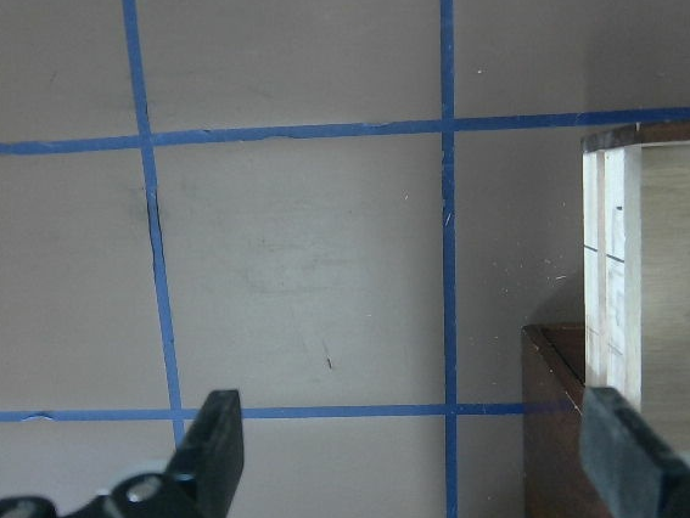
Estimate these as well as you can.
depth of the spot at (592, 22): 16.0 in
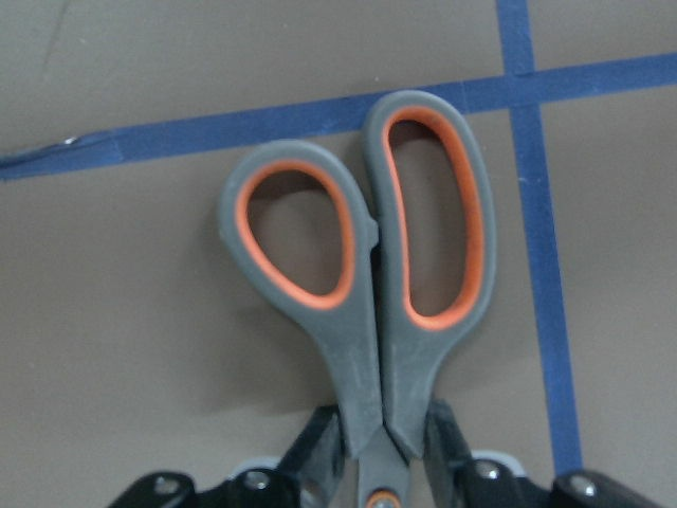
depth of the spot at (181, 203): 5.7 in
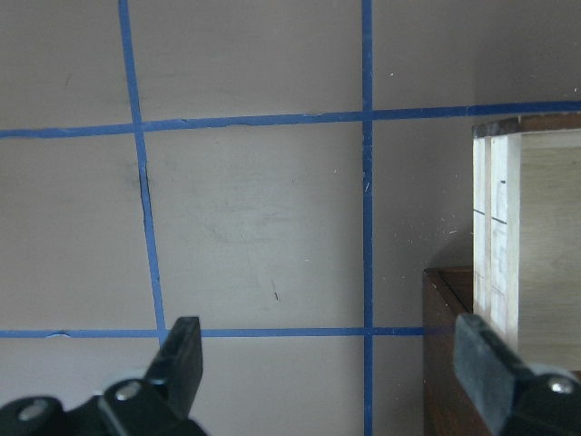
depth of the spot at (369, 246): 17.7 in
